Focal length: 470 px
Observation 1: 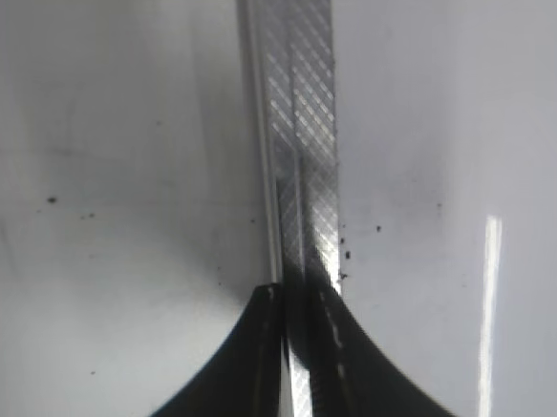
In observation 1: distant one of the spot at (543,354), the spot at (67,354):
The spot at (543,354).
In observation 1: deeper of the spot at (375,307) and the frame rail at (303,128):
The spot at (375,307).
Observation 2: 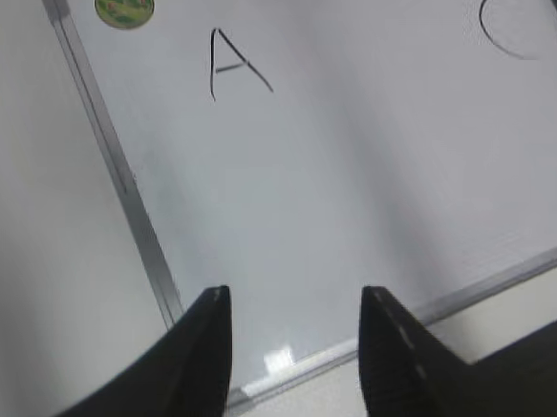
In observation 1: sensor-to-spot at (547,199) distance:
14 centimeters.
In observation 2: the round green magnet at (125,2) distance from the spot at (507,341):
50 centimeters.
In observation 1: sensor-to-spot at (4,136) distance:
10 centimeters.
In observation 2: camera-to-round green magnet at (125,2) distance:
46 centimeters.
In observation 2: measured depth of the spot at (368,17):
51 centimeters.
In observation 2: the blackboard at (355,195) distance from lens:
47 centimeters.
